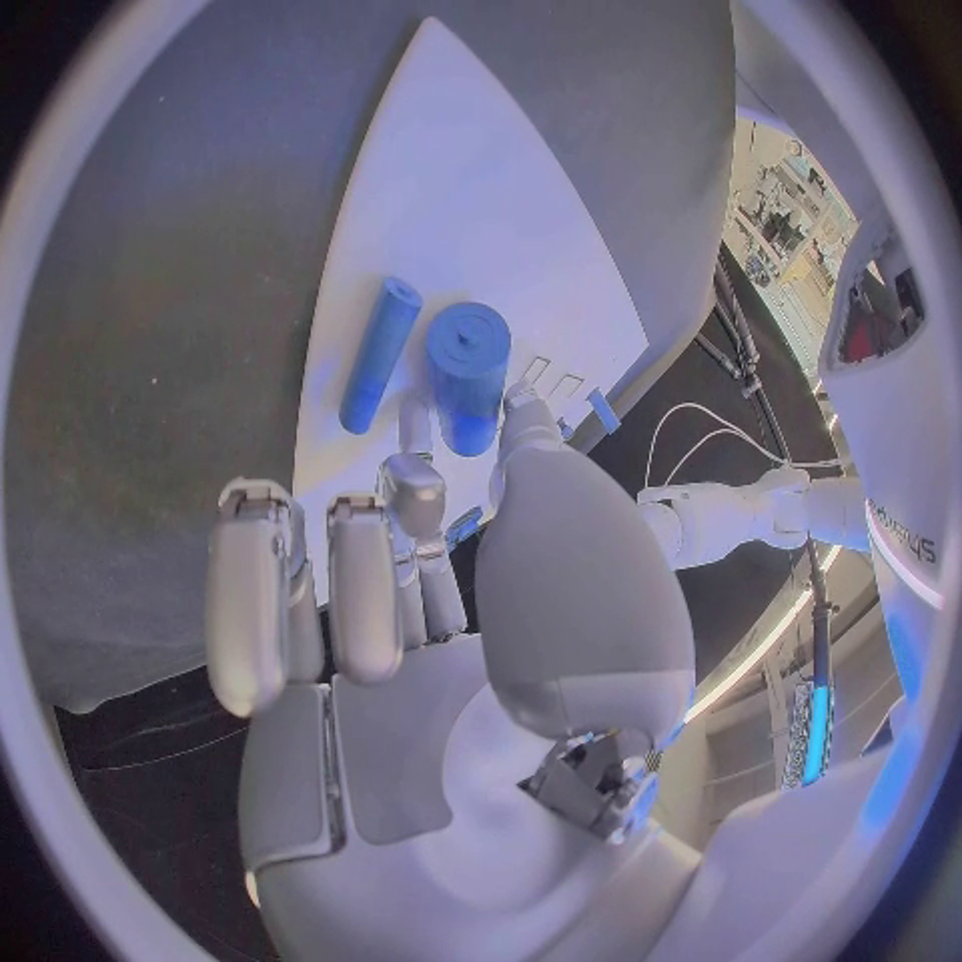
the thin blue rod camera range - 8.1 centimeters.
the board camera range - 6.9 centimeters.
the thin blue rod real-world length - 4.8 centimeters.
